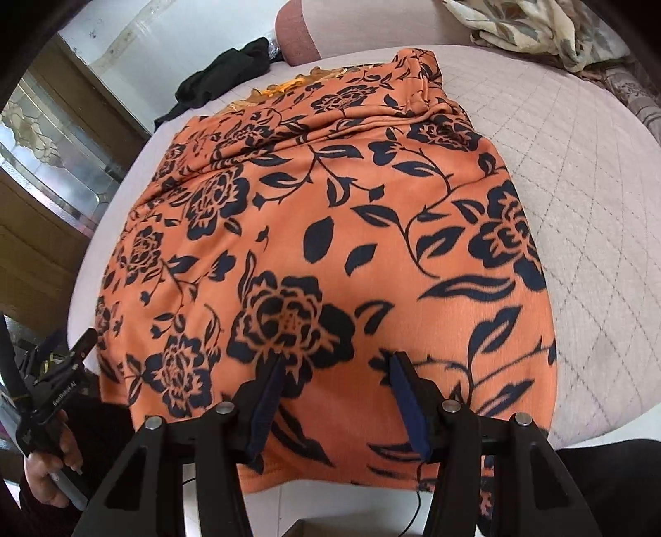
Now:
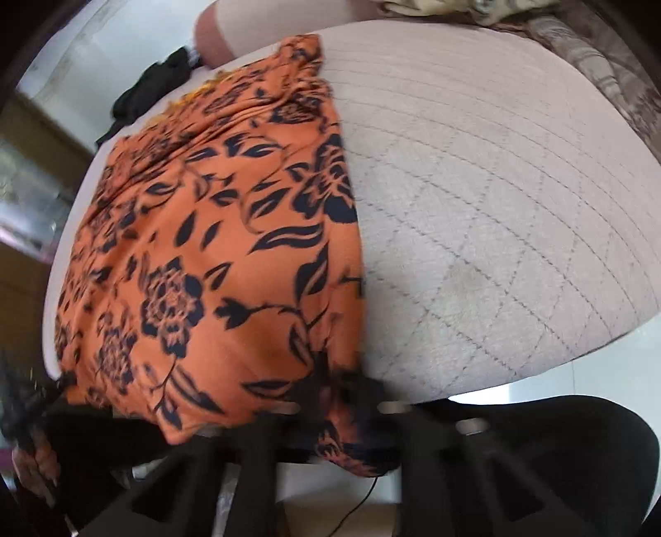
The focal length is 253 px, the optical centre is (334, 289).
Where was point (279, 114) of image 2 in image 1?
[421, 132]
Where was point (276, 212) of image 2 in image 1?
[453, 255]
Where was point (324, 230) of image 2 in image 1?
[514, 290]
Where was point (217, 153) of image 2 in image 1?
[359, 155]
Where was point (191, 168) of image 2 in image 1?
[324, 165]
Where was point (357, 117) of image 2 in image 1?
[506, 160]
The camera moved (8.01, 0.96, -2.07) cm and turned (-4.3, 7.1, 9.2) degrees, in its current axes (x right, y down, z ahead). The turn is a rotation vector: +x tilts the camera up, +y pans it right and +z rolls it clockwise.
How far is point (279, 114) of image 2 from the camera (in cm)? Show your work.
In image 1: (421, 132)
Lens distortion: too large to triangulate
Estimated depth ≈ 19.0 cm
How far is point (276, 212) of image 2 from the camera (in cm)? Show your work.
In image 1: (453, 255)
Lens distortion: too large to triangulate
Estimated depth ≈ 14.7 cm
